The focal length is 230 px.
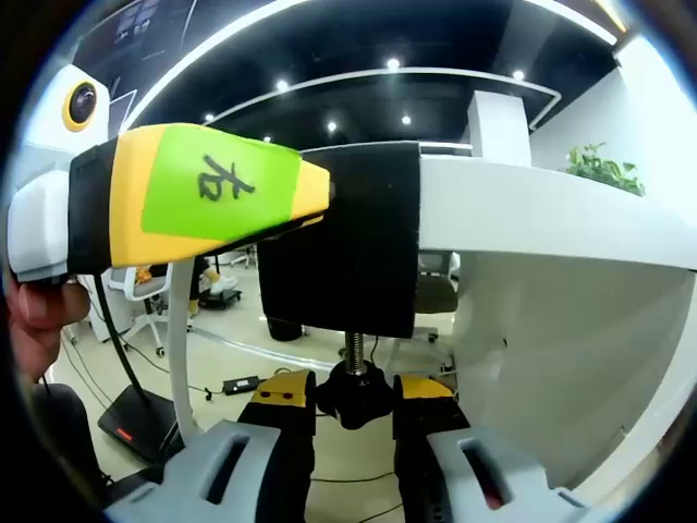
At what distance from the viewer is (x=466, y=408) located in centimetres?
69.8

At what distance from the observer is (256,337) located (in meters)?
1.353

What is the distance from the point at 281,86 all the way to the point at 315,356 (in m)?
3.530

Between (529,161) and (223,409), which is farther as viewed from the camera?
(529,161)

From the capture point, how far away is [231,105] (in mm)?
2761

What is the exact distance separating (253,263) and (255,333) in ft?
7.460

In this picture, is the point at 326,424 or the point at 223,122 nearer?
the point at 326,424

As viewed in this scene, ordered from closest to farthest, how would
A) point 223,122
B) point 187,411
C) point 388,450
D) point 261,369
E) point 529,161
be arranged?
point 187,411, point 388,450, point 261,369, point 529,161, point 223,122

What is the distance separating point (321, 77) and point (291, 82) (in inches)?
18.39

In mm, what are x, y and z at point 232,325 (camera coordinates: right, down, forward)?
(-943, 467, 1489)

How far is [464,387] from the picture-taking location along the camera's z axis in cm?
79.6

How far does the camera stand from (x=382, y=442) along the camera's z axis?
618 millimetres

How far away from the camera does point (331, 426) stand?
0.695m

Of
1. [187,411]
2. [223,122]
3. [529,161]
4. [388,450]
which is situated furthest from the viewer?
[223,122]

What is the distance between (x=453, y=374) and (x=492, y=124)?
9.910ft

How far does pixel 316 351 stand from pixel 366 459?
76.6cm

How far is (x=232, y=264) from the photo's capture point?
3.376 m

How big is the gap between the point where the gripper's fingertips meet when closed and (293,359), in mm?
1193

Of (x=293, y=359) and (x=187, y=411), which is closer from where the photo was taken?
(x=187, y=411)

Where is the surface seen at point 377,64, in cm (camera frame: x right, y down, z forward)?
(24.3, -261.2, 219.5)

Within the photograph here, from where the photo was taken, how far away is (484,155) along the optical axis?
241.3 cm

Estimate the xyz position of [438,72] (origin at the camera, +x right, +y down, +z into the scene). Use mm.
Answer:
(1014, -2432, 2058)

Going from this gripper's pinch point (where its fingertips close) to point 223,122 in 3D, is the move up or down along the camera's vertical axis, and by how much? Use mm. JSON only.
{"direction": "up", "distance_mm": 2745}

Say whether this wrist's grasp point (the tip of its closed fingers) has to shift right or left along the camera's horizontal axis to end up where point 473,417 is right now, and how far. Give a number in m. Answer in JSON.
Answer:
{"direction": "right", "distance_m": 0.395}

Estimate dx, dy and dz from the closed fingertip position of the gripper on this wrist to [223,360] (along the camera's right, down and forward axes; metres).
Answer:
(-0.776, 0.496, 0.927)

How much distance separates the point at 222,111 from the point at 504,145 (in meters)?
4.519

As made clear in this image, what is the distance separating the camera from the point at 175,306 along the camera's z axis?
454 mm
